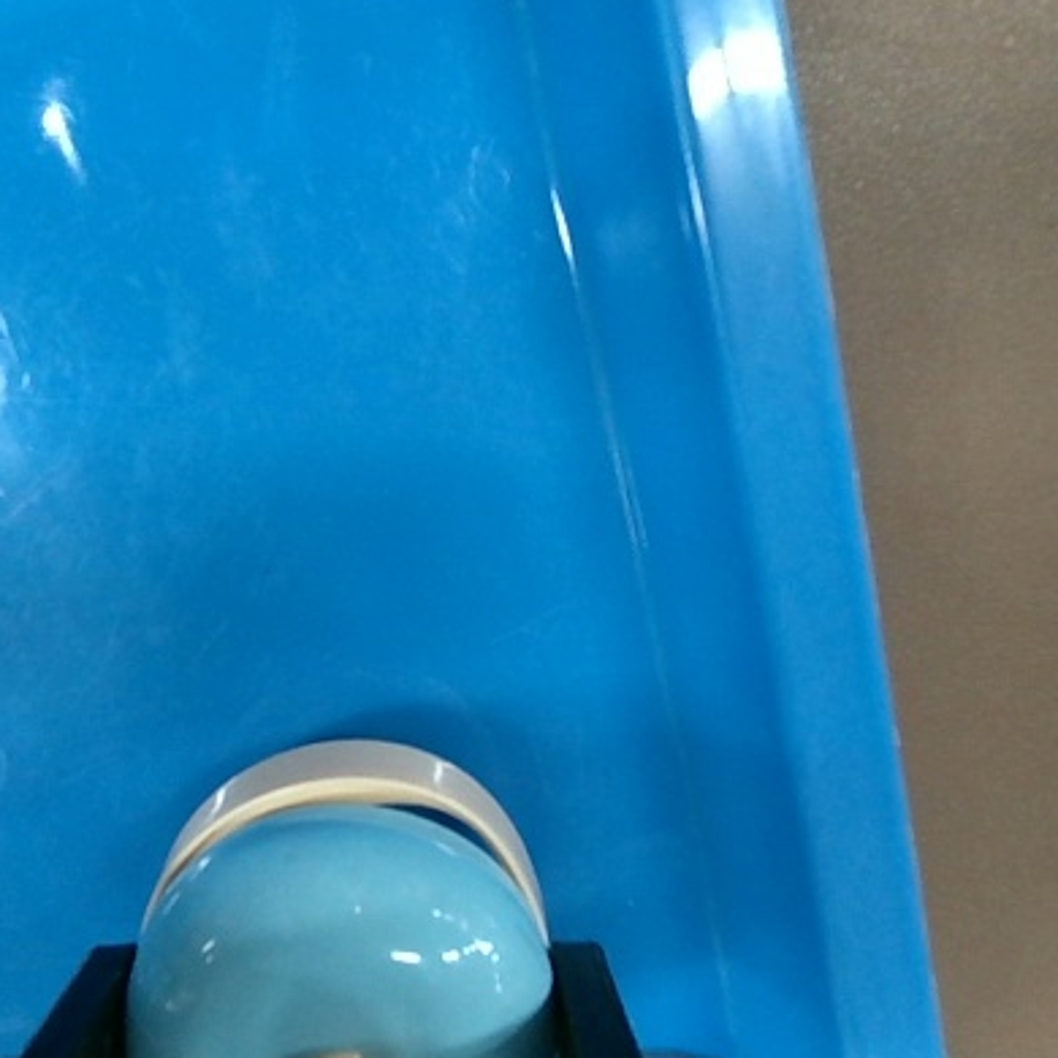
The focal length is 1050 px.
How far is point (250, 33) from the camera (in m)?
0.14
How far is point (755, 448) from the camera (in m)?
0.13
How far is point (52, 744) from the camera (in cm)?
17.1
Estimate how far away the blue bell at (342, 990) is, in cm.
13.2
